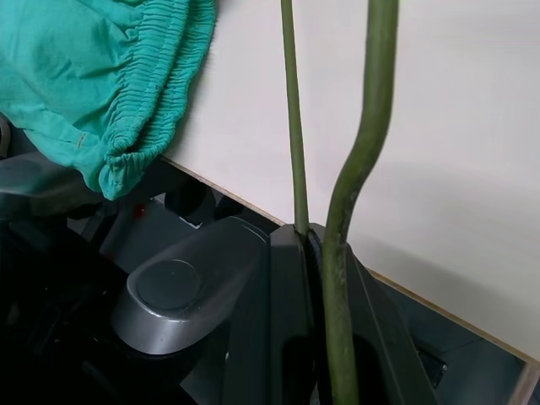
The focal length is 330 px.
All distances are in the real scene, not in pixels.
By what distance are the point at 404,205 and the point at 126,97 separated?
155 millimetres

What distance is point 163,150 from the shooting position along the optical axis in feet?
0.616

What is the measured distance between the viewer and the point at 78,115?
0.627 ft

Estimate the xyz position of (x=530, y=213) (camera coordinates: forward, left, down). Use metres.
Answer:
(0.130, -0.105, 0.004)

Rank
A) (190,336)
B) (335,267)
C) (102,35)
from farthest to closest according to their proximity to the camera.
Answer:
(190,336), (102,35), (335,267)

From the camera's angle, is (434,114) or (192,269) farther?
(192,269)

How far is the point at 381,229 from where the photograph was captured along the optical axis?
0.478 feet

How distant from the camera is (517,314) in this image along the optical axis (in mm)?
126

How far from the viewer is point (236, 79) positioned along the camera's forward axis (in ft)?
0.596

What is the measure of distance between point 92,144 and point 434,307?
0.200 meters

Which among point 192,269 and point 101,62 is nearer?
point 101,62

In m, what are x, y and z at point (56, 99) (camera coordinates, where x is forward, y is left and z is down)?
(0.191, 0.120, -0.060)

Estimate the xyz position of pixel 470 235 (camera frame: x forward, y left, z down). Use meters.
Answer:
(0.134, -0.084, 0.014)

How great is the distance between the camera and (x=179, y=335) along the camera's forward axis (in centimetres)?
29.0

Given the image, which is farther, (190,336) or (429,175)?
(190,336)

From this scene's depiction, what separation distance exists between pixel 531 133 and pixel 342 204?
0.402ft

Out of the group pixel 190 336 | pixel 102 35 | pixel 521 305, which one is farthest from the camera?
pixel 190 336

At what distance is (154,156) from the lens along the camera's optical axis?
18.5cm

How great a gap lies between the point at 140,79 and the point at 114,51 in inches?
0.88

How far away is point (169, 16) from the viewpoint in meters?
0.179

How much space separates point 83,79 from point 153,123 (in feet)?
0.156

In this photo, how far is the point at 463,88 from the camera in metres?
0.144

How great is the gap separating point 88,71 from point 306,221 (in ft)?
0.534
